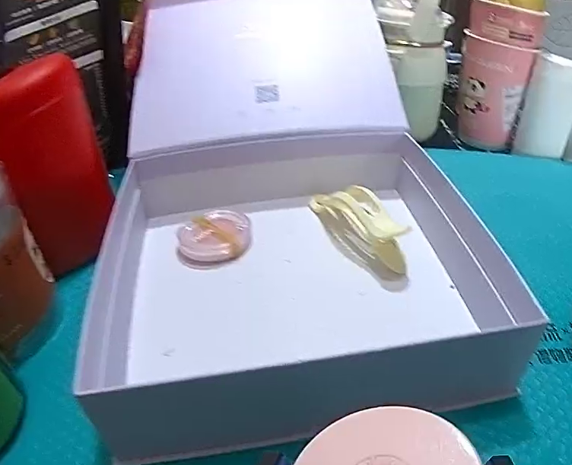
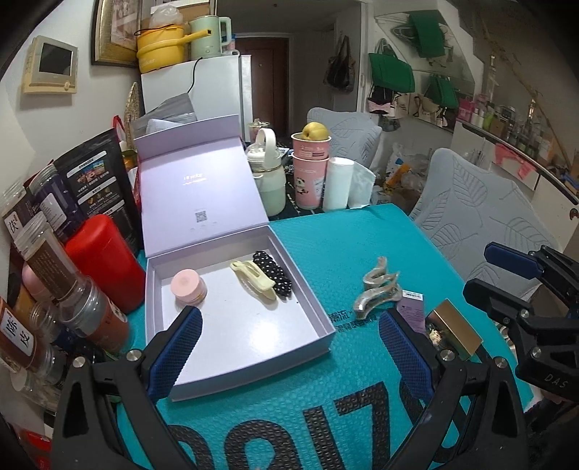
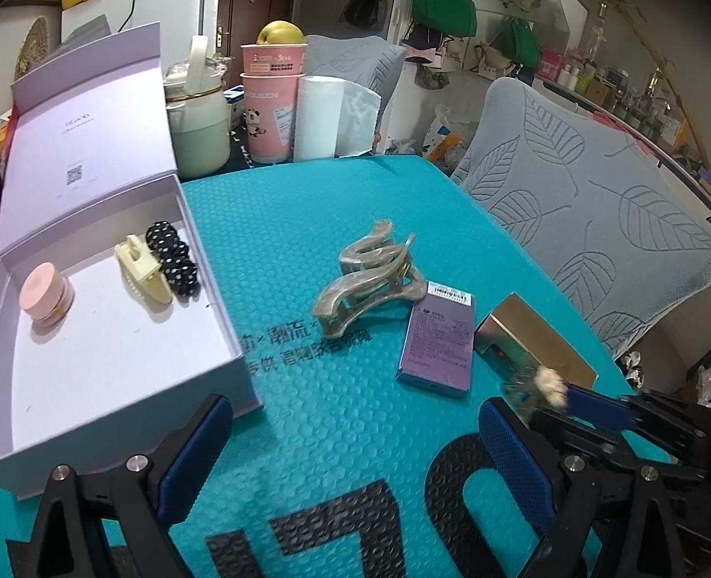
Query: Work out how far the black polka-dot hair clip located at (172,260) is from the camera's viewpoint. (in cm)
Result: Maybe 21 cm.
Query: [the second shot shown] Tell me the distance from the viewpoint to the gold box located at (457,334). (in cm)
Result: Maybe 23 cm.
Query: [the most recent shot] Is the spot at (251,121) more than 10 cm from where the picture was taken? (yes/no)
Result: yes
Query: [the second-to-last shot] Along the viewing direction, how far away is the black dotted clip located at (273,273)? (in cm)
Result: Looks like 34 cm.
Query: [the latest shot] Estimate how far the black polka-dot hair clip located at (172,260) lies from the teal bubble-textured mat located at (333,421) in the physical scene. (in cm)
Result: Around 17 cm, point to point.
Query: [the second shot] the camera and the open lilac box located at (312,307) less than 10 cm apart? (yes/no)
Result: no
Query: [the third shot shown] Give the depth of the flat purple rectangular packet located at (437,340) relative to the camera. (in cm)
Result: Close to 21 cm.
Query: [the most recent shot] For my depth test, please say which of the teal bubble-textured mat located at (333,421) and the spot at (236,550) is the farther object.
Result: the teal bubble-textured mat located at (333,421)
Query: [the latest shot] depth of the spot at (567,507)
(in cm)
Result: Looks like 4 cm.
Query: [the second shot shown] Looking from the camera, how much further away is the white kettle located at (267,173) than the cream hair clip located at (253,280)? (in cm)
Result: About 11 cm.
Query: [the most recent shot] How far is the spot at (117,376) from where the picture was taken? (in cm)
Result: Roughly 16 cm.
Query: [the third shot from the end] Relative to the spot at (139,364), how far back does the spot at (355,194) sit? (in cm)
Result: 8 cm behind.
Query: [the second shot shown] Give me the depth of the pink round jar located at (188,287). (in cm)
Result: 30 cm, roughly.
